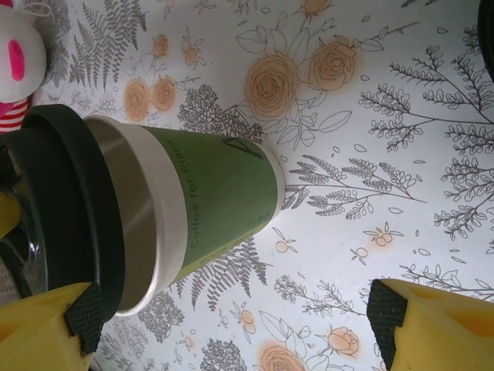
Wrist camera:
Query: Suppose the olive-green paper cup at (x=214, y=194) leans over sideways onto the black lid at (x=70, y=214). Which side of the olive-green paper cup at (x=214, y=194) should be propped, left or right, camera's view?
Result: left
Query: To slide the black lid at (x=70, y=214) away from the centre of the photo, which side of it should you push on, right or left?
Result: right
